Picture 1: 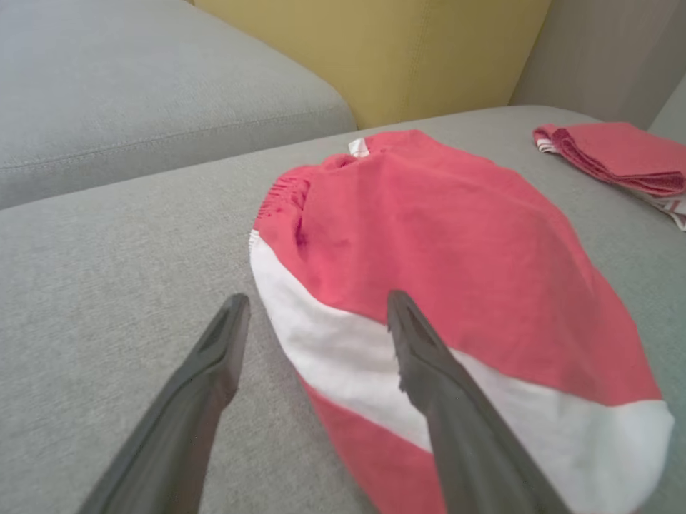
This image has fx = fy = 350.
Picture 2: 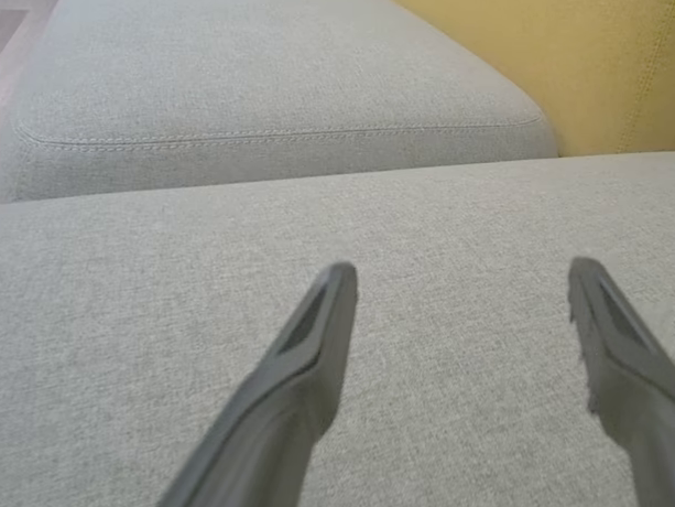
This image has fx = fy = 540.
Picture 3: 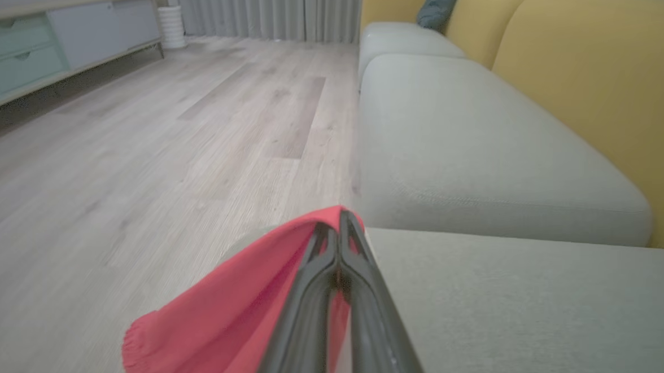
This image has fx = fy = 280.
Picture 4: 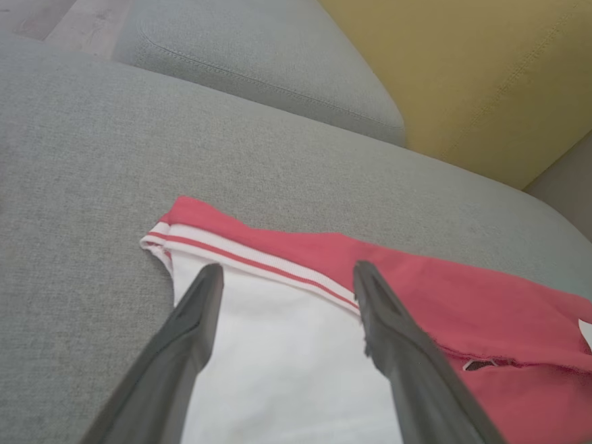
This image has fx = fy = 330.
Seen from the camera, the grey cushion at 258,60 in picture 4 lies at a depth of 22 inches.
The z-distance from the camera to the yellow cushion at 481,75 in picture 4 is 25 inches.
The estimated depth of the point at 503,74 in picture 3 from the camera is 48 inches.
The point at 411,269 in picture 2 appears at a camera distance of 10 inches.
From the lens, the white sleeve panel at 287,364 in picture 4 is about 7 inches away.
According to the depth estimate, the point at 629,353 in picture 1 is 7 inches from the camera.
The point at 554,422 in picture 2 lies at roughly 7 inches from the camera.
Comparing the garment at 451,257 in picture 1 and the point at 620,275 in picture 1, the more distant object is the point at 620,275 in picture 1.
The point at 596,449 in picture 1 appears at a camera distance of 5 inches.
